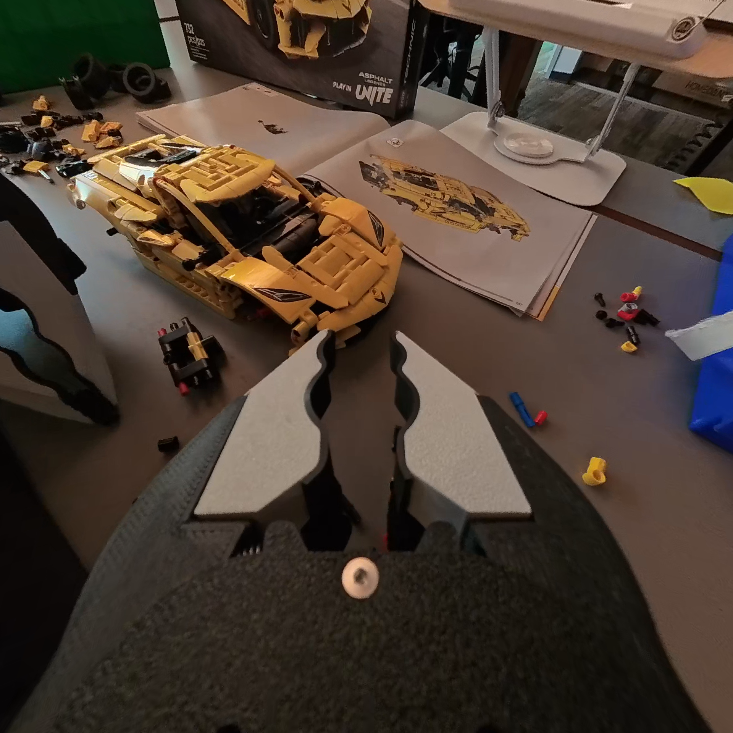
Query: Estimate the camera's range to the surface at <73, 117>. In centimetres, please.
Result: About 37.6 centimetres
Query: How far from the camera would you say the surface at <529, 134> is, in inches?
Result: About 16.3 inches
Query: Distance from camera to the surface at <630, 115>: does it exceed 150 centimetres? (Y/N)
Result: Y
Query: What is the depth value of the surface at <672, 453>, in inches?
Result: About 7.4 inches
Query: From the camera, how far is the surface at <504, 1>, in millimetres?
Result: About 261 millimetres
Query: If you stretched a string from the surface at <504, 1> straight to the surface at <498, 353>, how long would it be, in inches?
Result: About 11.9 inches
